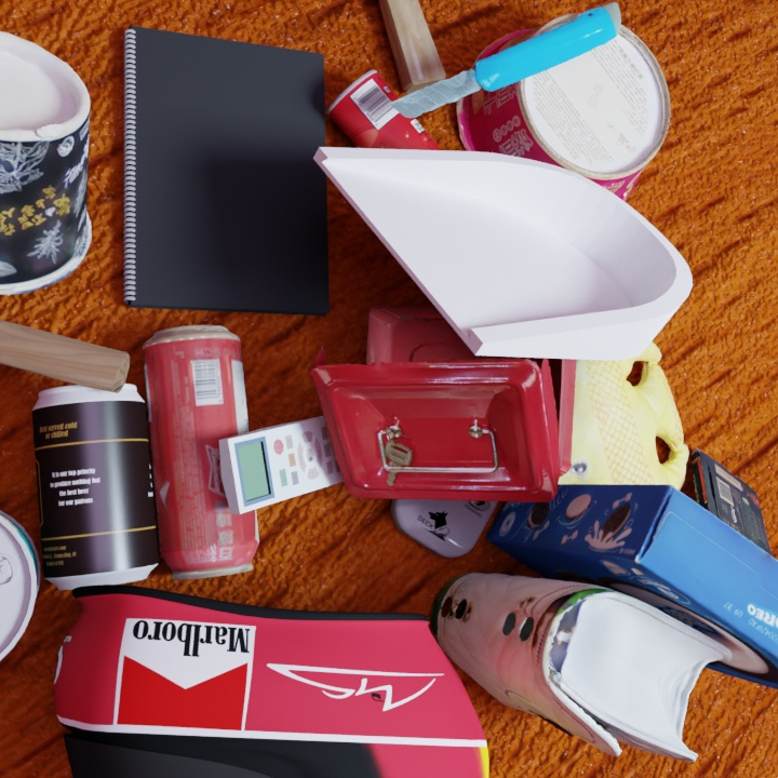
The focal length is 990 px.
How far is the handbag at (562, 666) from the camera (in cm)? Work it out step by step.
Edges: (431, 628), (697, 755)
Actual size parallel to the image plane ≈ 20.7 cm
Apparent size = √((697 - 431)² + (755 - 628)²) = 295 px
Distance from the camera = focal length × actual size / apparent size = 990 × 20.7 / 295 = 69.5 cm
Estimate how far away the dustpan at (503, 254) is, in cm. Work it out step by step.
Edges: (316, 154), (692, 287)
Actual size parallel to the image plane ≈ 27.5 cm
Apparent size = √((692 - 316)² + (287 - 154)²) = 399 px
Distance from the camera = focal length × actual size / apparent size = 990 × 27.5 / 399 = 68.2 cm
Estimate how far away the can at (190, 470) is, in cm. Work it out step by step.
Edges: (189, 325), (212, 576)
Actual size parallel to the image plane ≈ 17.4 cm
Apparent size = √((212 - 189)² + (576 - 325)²) = 252 px
Distance from the camera = focal length × actual size / apparent size = 990 × 17.4 / 252 = 68.4 cm
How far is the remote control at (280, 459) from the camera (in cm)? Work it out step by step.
Edges: (222, 479), (332, 446)
Actual size parallel to the image plane ≈ 8.1 cm
Apparent size = √((332 - 222)² + (479 - 446)²) = 115 px
Distance from the camera = focal length × actual size / apparent size = 990 × 8.1 / 115 = 69.7 cm
